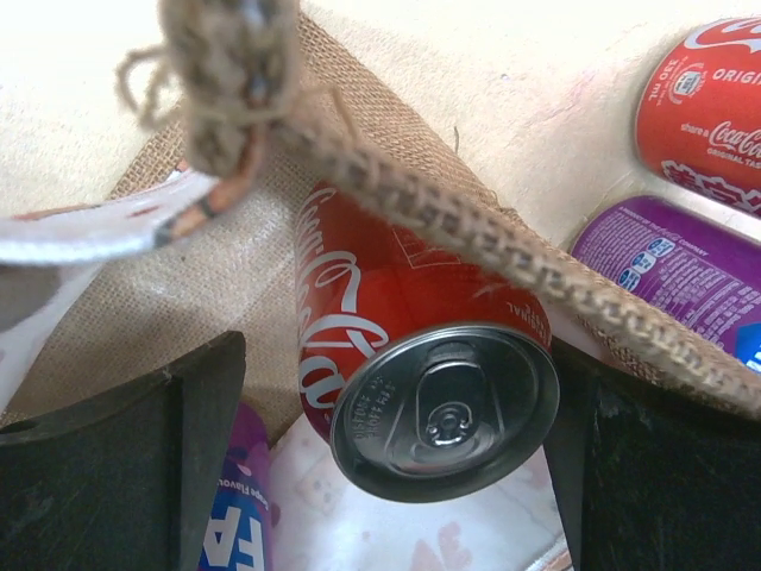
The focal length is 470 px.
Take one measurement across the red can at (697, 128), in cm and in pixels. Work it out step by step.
True span ≈ 6.3 cm
Edges: (697, 29), (697, 192)
Apparent span = 192 − 29 = 163 px
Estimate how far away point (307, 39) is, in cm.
15.6
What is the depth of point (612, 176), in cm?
21.5
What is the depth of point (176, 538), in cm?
10.2
